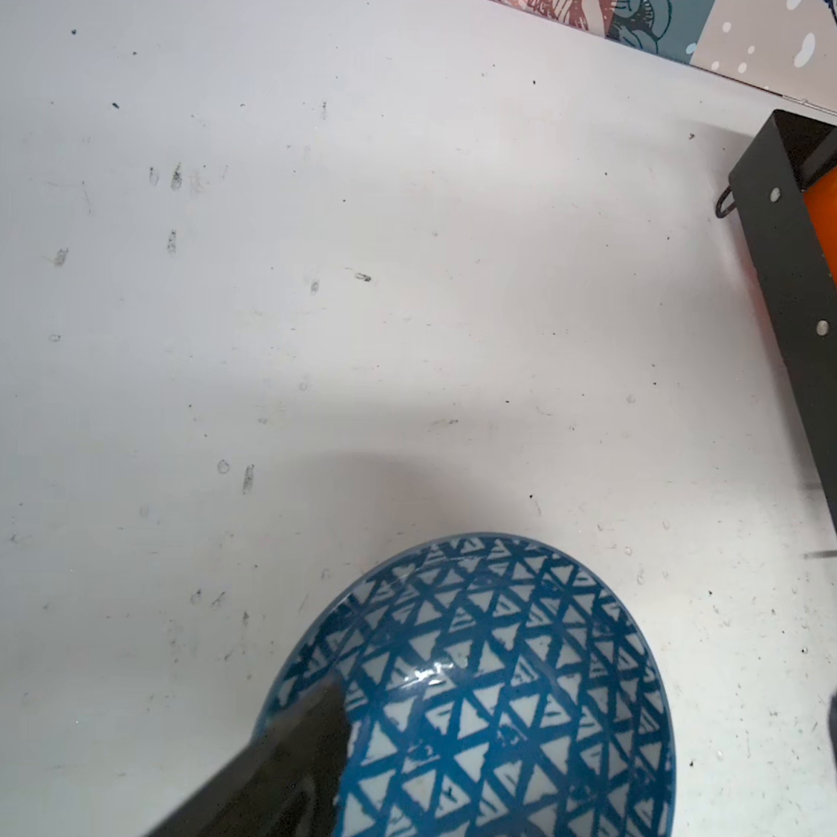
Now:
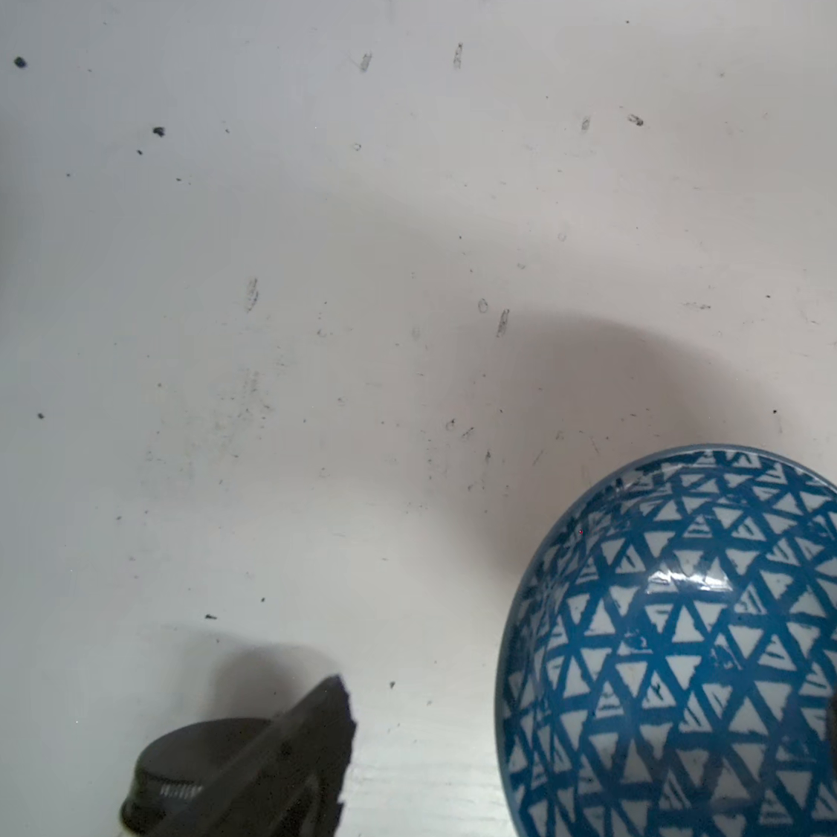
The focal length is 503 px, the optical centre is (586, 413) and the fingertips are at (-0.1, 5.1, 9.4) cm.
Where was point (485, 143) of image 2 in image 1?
[209, 315]
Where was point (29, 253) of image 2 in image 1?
out of view
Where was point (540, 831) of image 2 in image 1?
out of view
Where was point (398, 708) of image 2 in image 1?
out of view
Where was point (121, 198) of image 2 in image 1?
out of view
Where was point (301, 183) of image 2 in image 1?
out of view
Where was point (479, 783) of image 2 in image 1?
out of view
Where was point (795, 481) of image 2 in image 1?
[516, 550]
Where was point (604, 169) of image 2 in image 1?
[338, 321]
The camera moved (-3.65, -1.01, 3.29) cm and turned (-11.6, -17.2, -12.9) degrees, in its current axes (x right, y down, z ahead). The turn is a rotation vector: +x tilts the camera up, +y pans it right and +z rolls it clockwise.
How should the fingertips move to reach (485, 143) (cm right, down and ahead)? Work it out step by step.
In image 1: (209, 315)
Lens distortion: small
Without the rotation = (209, 315) rotated by (11.6, 17.2, 12.9) degrees = (426, 166)
Parallax in x = 426 − 485 = -59 px
Pixels from centre = 426 − 586 = -160 px
Depth = (focal length × move right − pixels from centre × move ahead) ÷ parallax = (503 × (-3.65) − (-160) × 3.29) ÷ (-59) = (-1835.95 − (-526.4)) ÷ (-59) = -1309.55 ÷ (-59) = 22.2 cm
Right of the camera ≈ -4.5 cm
Down from the camera ≈ -11.2 cm
From the fingertips = (right, down, depth) − fingertips = (-4.5, -11.2, 22.2) − (-0.1, 5.1, 9.4) = (-4.4, -16.3, 12.8) cm
Between the fingers? no
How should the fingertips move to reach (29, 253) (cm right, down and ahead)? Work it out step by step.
In image 1: out of view, so can't triangulate
Depth by eye ≈ 19.1 cm
Right of the camera ≈ -21.3 cm
Down from the camera ≈ -5.7 cm
From the fingertips = (right, down, depth) − fingertips = (-21.3, -5.7, 19.1) − (-0.1, 5.1, 9.4) = (-21.2, -10.8, 9.7) cm
Between the fingers? no
